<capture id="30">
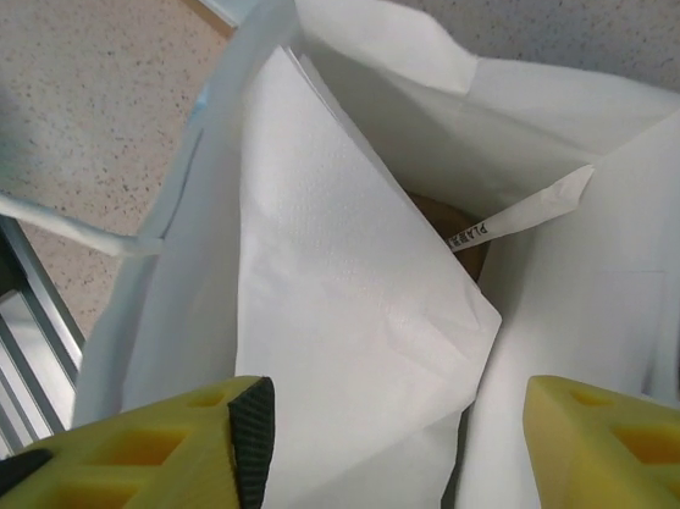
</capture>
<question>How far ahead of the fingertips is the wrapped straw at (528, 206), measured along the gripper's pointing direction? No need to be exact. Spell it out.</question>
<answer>Four inches.</answer>
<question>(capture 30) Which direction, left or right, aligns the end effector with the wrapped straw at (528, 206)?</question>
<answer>Right.</answer>
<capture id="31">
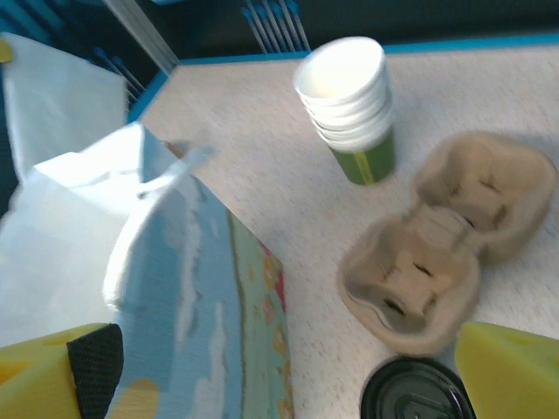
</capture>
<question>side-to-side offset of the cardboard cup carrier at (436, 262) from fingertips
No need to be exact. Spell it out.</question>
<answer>Right five inches.</answer>
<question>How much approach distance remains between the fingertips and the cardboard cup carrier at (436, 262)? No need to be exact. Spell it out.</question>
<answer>Seven inches.</answer>
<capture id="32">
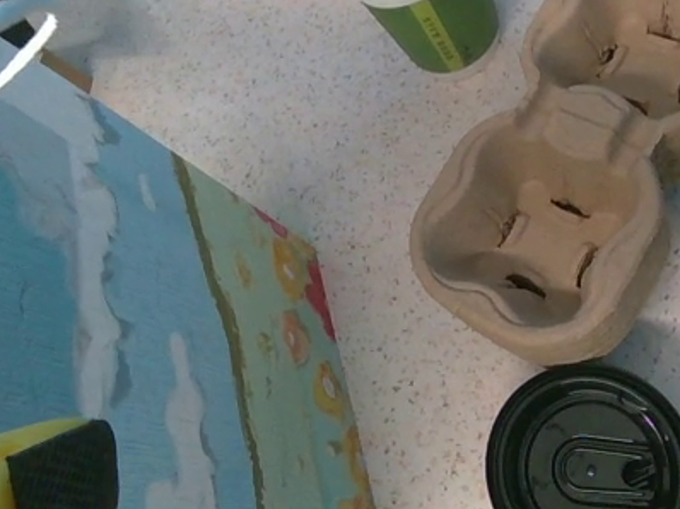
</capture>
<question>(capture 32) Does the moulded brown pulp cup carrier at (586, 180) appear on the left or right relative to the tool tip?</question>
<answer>Right.</answer>
